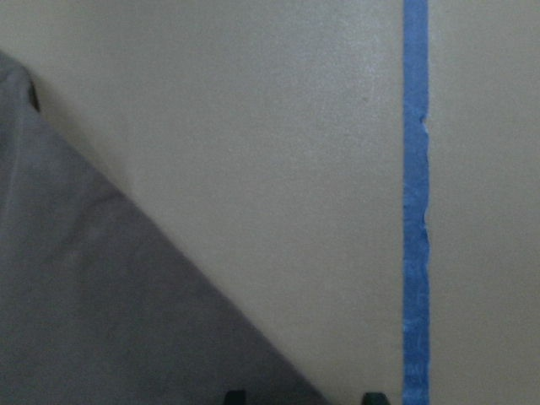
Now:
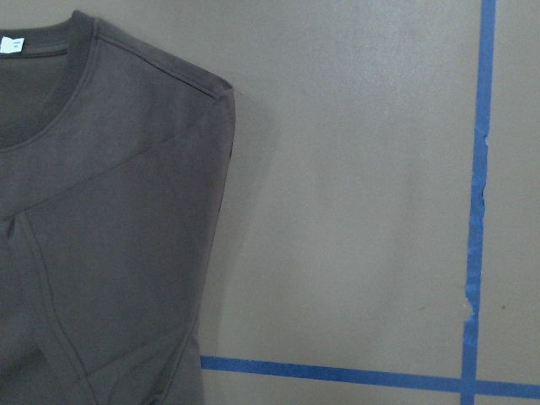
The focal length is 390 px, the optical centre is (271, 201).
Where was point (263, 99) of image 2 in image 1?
[37, 67]
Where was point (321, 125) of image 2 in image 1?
[132, 106]
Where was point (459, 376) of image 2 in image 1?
out of view
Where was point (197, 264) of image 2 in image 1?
out of view
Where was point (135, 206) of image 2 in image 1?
out of view
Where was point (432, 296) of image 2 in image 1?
out of view
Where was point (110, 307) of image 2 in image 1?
out of view
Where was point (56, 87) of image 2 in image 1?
out of view
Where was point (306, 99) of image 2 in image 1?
[109, 63]
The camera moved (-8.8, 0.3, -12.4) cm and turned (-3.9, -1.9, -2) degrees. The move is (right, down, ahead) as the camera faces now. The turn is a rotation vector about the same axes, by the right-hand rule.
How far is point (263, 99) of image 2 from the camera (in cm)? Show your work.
Match in image 1: (37, 67)
Lens distortion: small
Corrected for the turn = (37, 67) rotated by (3.9, 1.9, 2) degrees = (54, 31)
Parallax in x = 54 - 263 = -209 px
Pixels from centre = 54 - 271 = -217 px
Depth = (focal length * move right - pixels from centre * move ahead) / parallax = (390 * (-8.8) - (-217) * (-12.4)) / (-209) = (-3432 - 2690.8) / (-209) = -6122.8 / (-209) = 29.3 cm
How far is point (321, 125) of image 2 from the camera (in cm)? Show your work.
Match in image 1: (132, 106)
Lens distortion: small
Corrected for the turn = (132, 106) rotated by (3.9, 1.9, 2) degrees = (148, 74)
Parallax in x = 148 - 321 = -173 px
Pixels from centre = 148 - 271 = -123 px
Depth = (focal length * move right - pixels from centre * move ahead) / parallax = (390 * (-8.8) - (-123) * (-12.4)) / (-173) = (-3432 - 1525.2) / (-173) = -4957.2 / (-173) = 28.7 cm
